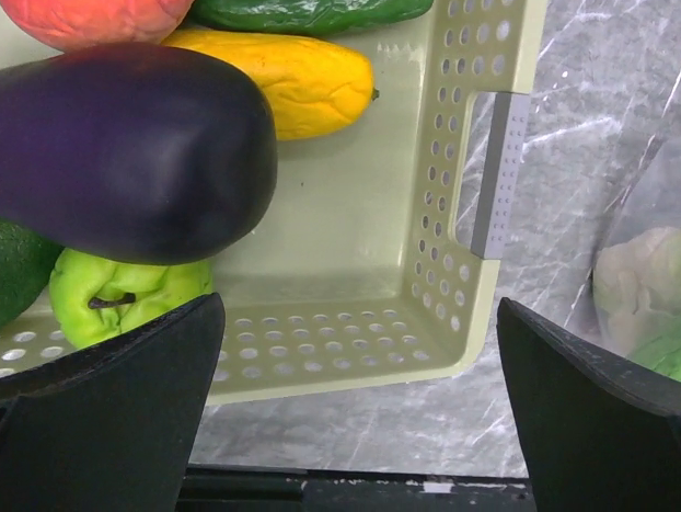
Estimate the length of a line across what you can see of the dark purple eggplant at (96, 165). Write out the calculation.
True size ≈ 6.6 cm
Opposite edges: (96, 46), (96, 253)
Size in the image = 253 − 46 = 207 px
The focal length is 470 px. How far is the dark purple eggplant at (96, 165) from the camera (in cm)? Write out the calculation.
Depth = focal length × true size / size in the image = 470 × 6.6 / 207 = 15.0 cm
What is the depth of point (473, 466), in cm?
40.7
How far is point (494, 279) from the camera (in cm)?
23.9
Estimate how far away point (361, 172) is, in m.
0.28
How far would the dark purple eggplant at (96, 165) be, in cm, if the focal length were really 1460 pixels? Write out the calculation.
Depth = focal length × true size / size in the image = 1460 × 6.6 / 207 = 46.6 cm
